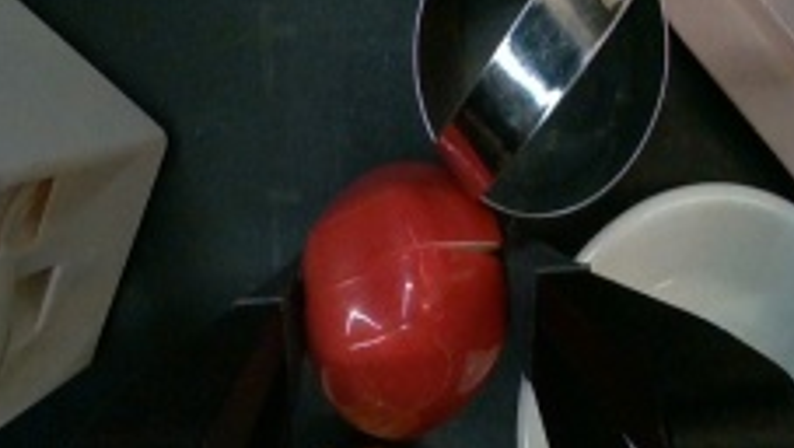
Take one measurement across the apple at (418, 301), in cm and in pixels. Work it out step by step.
True size ≈ 4.8 cm
Edges: (306, 301), (505, 301)
Size in pixels = 505 - 306 = 199 px
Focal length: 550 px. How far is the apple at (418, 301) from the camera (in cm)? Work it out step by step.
Distance from the camera = focal length × true size / size in pixels = 550 × 4.8 / 199 = 13.3 cm
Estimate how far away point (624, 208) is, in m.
0.15
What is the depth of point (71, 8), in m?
0.18
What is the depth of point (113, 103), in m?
0.17
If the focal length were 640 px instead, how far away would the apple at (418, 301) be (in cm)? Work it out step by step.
Distance from the camera = focal length × true size / size in pixels = 640 × 4.8 / 199 = 15.4 cm
